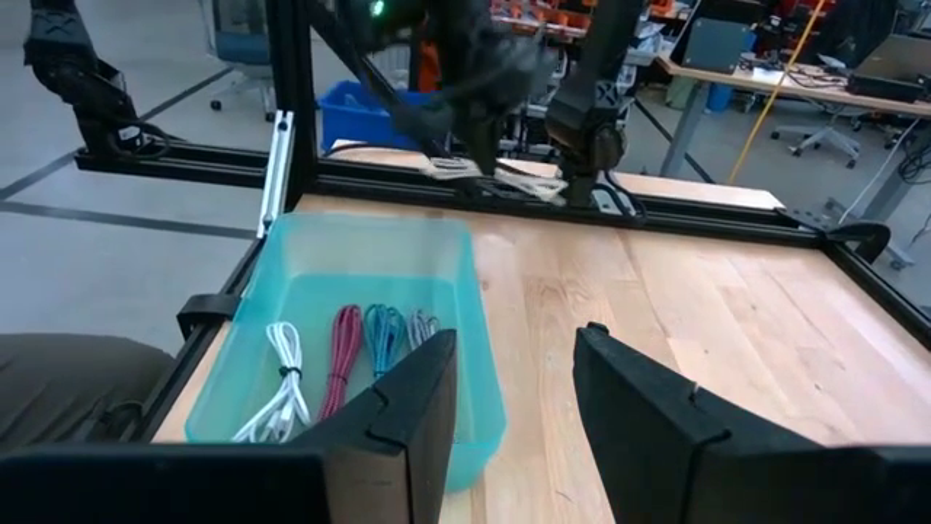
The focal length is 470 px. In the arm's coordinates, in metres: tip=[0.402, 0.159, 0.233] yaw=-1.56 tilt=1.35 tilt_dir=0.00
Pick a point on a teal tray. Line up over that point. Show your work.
Teal tray: at (466, 275)
Going straight down, the gripper lands: below the picture
Offset right in the picture: about -0.001 m
Offset up in the picture: about 0.302 m
Picture right, in the arm's axes = (cos(yaw), sin(yaw)) = (cos(-1.56), sin(-1.56)) = (0.011, -1.000)
Picture up, in the arm's axes = (-sin(yaw), cos(yaw)) = (1.000, 0.011)
Move = offset right * picture right + offset up * picture up = -0.001 * (0.011, -1.000) + 0.302 * (1.000, 0.011) = (0.302, 0.004) m
New position = tip + move = (0.402, 0.159) + (0.302, 0.004) = (0.704, 0.163) m
Length of the move = sqrt(0.302^2 + 0.004^2) = 0.302 m
Lined up before the move (within 0.02 m)? 0.302 >= 0.02, so no
